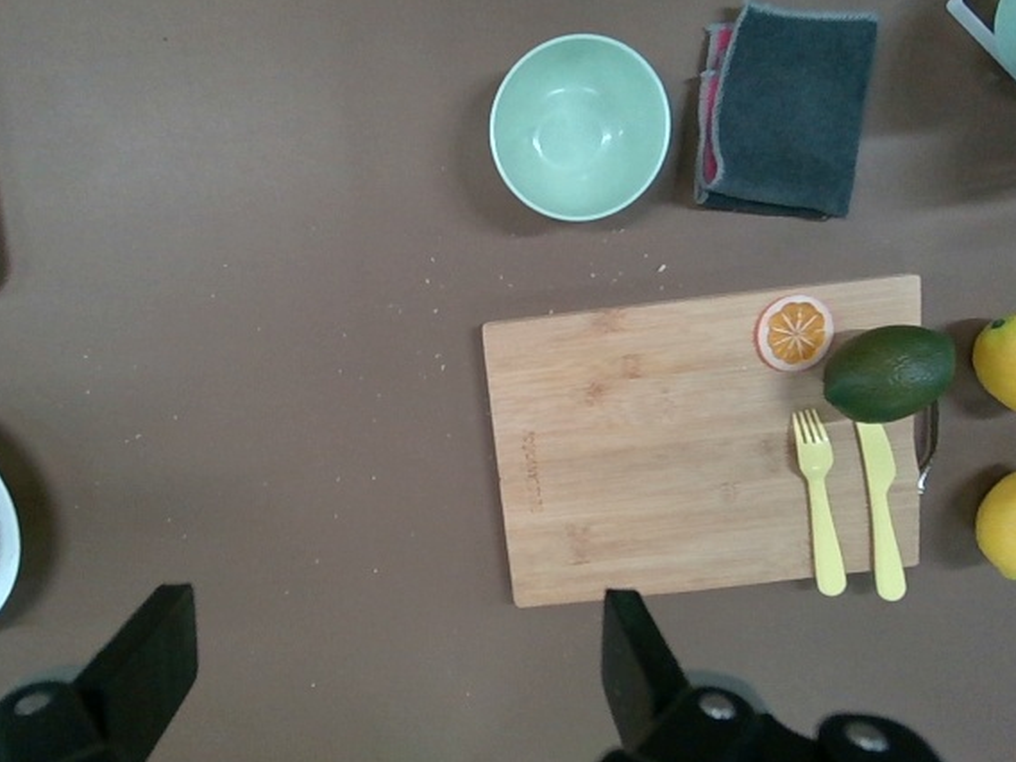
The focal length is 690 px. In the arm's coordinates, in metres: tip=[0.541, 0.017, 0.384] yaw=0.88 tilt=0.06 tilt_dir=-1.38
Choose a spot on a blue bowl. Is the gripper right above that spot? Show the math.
Blue bowl: at (580, 113)
Where the gripper would land: (453, 348)
Error right in the picture ~ 0.095 m
Error up in the picture ~ 0.172 m
Picture right, in the arm's axes = (cos(yaw), sin(yaw)) = (cos(0.88), sin(0.88)) = (0.637, 0.771)
Picture up, in the arm's axes = (-sin(yaw), cos(yaw)) = (-0.771, 0.637)
Move = error right * picture right + error up * picture up = 0.095 * (0.637, 0.771) + 0.172 * (-0.771, 0.637) = (-0.072, 0.183) m
New position = tip + move = (0.541, 0.017) + (-0.072, 0.183) = (0.469, 0.200) m
Distance to move = sqrt((-0.072)**2 + 0.183**2) = 0.197 m
Lined up (within 0.02 m)? 0.197 >= 0.02, so no
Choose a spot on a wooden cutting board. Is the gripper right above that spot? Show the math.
Wooden cutting board: at (651, 480)
Where the gripper would land: (453, 348)
Error right in the picture ~ 0.156 m
Error up in the picture ~ -0.106 m
Picture right, in the arm's axes = (cos(yaw), sin(yaw)) = (cos(0.88), sin(0.88)) = (0.637, 0.771)
Picture up, in the arm's axes = (-sin(yaw), cos(yaw)) = (-0.771, 0.637)
Move = error right * picture right + error up * picture up = 0.156 * (0.637, 0.771) + (-0.106) * (-0.771, 0.637) = (0.181, 0.053) m
New position = tip + move = (0.541, 0.017) + (0.181, 0.053) = (0.722, 0.070) m
Distance to move = sqrt(0.181**2 + 0.053**2) = 0.189 m
Lined up (within 0.02 m)? 0.189 >= 0.02, so no
